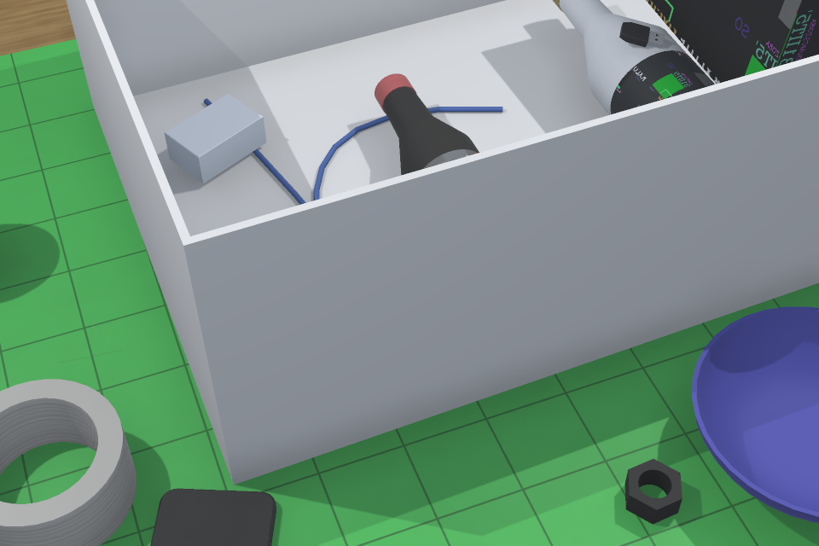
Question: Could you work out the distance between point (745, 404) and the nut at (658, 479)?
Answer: 88 mm

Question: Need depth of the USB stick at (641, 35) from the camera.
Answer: 939 mm

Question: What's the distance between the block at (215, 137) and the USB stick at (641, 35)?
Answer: 335 mm

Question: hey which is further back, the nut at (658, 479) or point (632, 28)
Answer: point (632, 28)

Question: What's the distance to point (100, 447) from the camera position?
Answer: 737 mm

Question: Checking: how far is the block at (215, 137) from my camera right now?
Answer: 942 mm

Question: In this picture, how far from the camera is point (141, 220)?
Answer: 871 mm

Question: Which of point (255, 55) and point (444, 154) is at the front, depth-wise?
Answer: point (444, 154)

